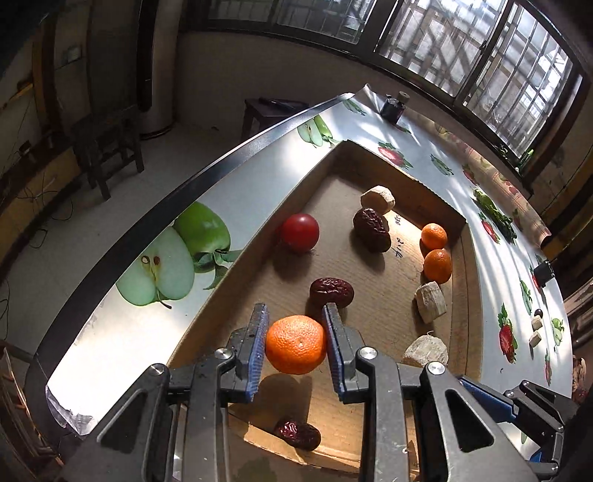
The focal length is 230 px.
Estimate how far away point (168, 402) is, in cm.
6.0
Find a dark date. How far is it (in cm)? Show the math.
Position in the image: (369, 228)
Opposite edges: (361, 209), (381, 252)
Size in pixels = √((381 − 361)² + (252 − 209)²) = 47 px
Real size ≈ 4.2 cm
Distance = focal length × real size / size in pixels = 230 × 4.2 / 47 = 20.6 cm
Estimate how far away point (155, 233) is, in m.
0.145
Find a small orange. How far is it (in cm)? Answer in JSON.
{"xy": [295, 340], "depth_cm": 10.1}
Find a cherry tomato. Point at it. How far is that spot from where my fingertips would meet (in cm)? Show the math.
Where the fingertips would meet: pixel (295, 309), depth ≈ 13.1 cm
Cherry tomato: pixel (299, 231), depth ≈ 16.4 cm
Forward = object depth − fingertip depth = 16.4 − 13.1 = 3.3 cm
Right of the fingertips ≈ 0.3 cm
Down from the fingertips ≈ -4.8 cm
Straight-line distance = √(forward² + right² + down²) = √(3.3² + 0.3² + (-4.8)²) = 5.8 cm
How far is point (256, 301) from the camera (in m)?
0.151
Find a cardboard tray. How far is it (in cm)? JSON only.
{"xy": [266, 273], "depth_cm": 16.5}
